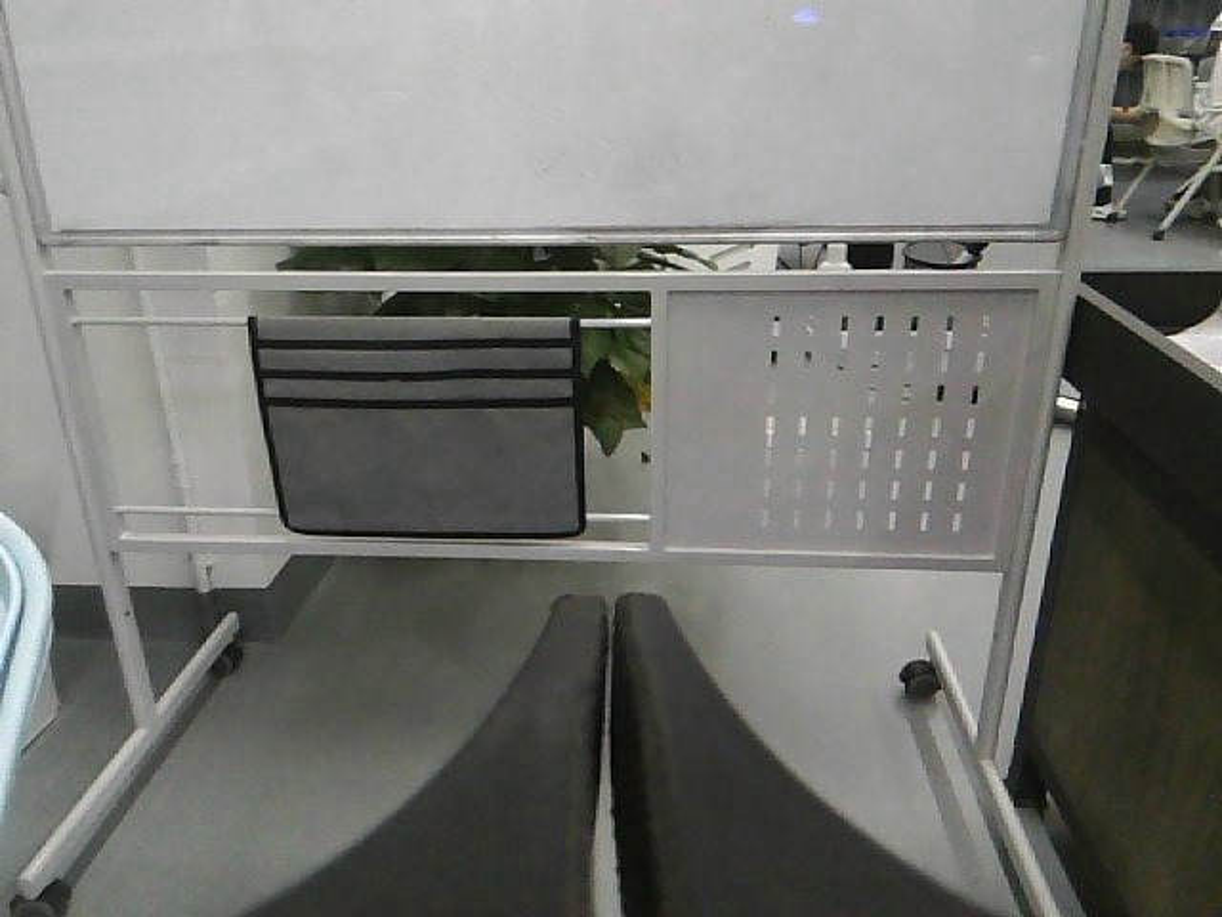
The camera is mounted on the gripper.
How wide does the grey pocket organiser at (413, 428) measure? roughly 39.9 centimeters
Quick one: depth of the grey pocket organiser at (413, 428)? roughly 116.9 centimeters
